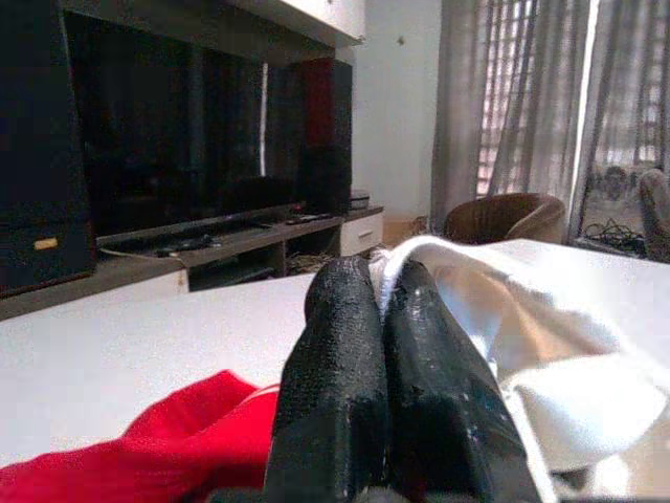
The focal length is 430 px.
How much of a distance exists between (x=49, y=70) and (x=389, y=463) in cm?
115.5

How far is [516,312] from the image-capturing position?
0.103 metres

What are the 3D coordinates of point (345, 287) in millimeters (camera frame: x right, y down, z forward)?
(1, 7, 75)

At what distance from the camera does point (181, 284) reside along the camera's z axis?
122.8 cm

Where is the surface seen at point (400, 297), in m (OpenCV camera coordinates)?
(0.011, 0.009, 0.076)

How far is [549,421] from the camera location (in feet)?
0.292

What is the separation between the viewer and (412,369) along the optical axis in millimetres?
61

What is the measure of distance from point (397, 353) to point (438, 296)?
18 mm

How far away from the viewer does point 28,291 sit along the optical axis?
3.084 ft

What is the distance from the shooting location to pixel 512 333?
103 millimetres

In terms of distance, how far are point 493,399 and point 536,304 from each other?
47 millimetres

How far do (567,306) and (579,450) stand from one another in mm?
31

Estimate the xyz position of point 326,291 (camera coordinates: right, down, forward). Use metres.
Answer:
(-0.002, 0.008, 0.075)

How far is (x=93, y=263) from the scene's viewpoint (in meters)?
1.048

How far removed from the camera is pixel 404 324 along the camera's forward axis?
0.069 m

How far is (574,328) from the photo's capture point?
0.099 m
